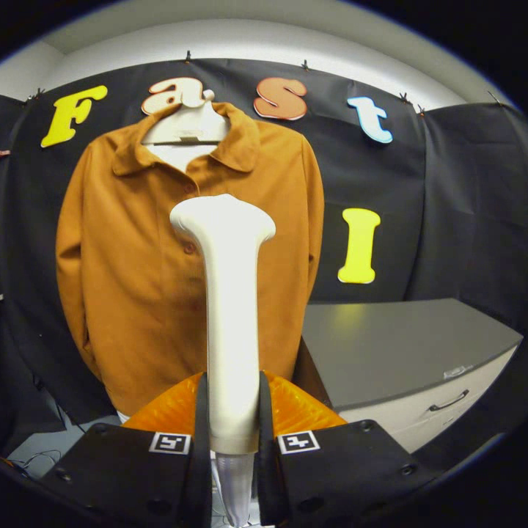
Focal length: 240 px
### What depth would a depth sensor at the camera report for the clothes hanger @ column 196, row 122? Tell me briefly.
317 mm, roughly.

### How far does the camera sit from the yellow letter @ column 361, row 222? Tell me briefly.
About 770 mm.

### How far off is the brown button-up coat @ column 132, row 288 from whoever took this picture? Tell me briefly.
Looks like 341 mm.

